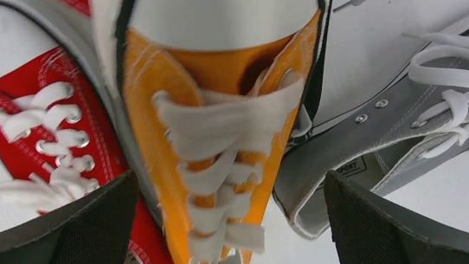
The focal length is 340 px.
Q1. Tell me how far the end effector's fingertips are from the grey sneaker near (x=449, y=106).
(1) 9.6 inches
(2) 3.0 inches
(3) 5.3 inches
A1. (3) 5.3 inches

Q2. Along the line the hand is pointing, how far ahead of the fingertips does the orange shoe near (x=211, y=6) lie, in inches?
A2. 0.6 inches.

Q3. What lateral offset separates the red shoe near (x=34, y=90) from the gripper's fingertips?
(1) right by 4.8 inches
(2) left by 4.8 inches
A3. (2) left by 4.8 inches

Q4. What lateral correction lines the TCP up with the orange shoe near (x=211, y=6), in inches?
A4. Left by 0.2 inches.

Q5. Along the gripper's pointing direction, how far is the fingertip plane from the red shoe near (x=34, y=90)?
(1) 3.0 inches
(2) 6.6 inches
(3) 1.4 inches
A5. (1) 3.0 inches

